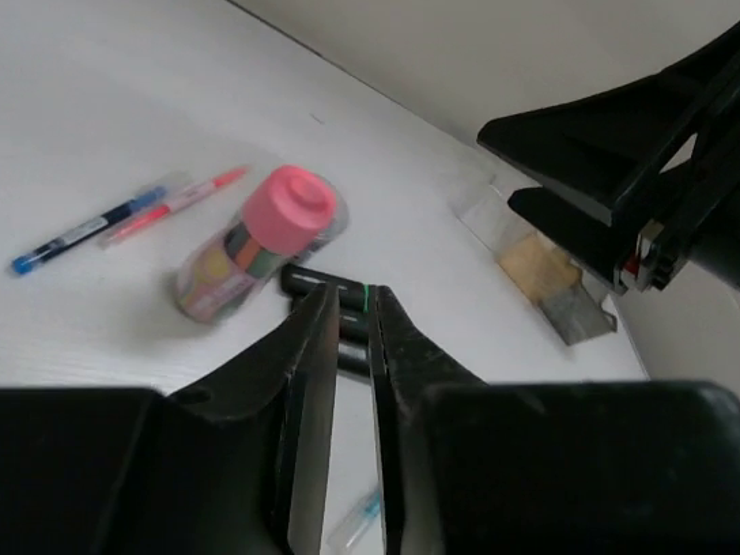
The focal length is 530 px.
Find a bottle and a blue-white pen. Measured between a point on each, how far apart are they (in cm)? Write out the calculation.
Bottle: pixel (284, 214), depth ~ 27.1 cm
Blue-white pen: pixel (25, 263), depth ~ 28.6 cm
Difference across the image ~ 14.6 cm
Depth difference = 28.6 - 27.1 = 1.5 cm
Straight-line distance = sqrt(difference across the image**2 + depth difference**2) = sqrt(14.6**2 + 1.5**2) = 14.7 cm
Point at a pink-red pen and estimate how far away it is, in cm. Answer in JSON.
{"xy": [185, 197], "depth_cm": 38.3}
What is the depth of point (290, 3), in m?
0.608
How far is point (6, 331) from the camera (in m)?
0.270
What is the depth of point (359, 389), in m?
0.406
